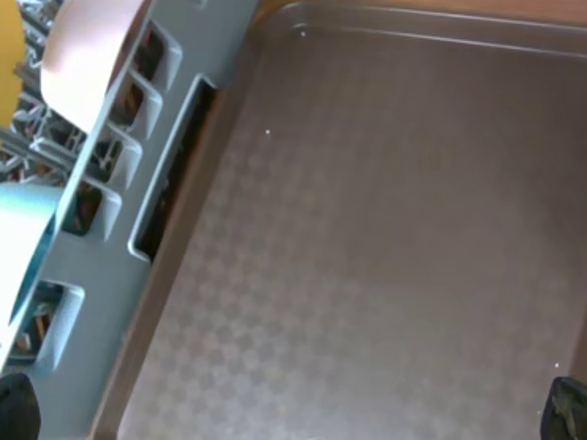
The surface at (x=421, y=140) is how far from the camera?
1) 14 inches
2) 73 inches
3) 24 inches
4) 42 inches
-> 1
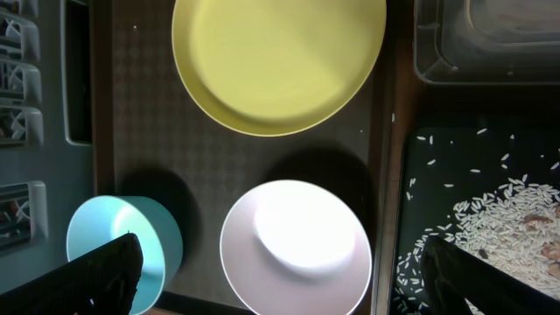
The surface at (x=508, y=157) is how far from the camera?
1) 4 inches
2) 8 inches
3) 17 inches
4) 33 inches
-> 2
